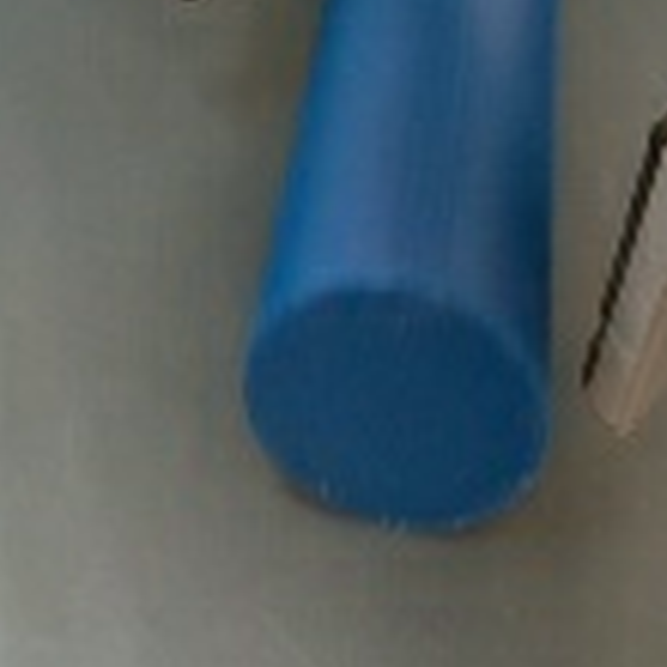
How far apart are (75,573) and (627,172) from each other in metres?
0.111

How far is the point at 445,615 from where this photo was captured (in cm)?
13.2

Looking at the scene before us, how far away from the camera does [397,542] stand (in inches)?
5.44

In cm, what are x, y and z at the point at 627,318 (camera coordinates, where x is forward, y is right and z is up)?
(11.9, 3.7, 0.1)

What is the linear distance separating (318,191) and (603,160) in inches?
3.04

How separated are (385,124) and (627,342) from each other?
3.7 centimetres

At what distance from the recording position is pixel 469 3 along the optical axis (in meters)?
0.136

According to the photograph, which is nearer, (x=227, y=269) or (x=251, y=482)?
(x=251, y=482)

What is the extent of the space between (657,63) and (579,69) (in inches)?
0.65

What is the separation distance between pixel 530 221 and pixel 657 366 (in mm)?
22

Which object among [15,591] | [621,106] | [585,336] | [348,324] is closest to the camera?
[348,324]

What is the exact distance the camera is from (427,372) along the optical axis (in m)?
0.117

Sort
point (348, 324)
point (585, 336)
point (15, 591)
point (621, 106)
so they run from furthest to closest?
point (621, 106)
point (585, 336)
point (15, 591)
point (348, 324)

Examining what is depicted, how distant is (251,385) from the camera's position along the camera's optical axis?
12.0cm

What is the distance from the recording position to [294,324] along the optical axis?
4.49 inches

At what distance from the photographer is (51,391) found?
0.152 metres

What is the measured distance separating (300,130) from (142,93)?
0.063 m

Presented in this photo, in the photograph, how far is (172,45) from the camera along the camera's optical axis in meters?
0.195

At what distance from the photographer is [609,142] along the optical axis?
0.180m

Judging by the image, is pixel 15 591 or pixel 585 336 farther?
pixel 585 336

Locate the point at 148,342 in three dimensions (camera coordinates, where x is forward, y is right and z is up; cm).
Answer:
(15.7, -3.0, -0.1)

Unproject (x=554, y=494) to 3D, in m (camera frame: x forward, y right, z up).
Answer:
(0.142, 0.033, -0.018)
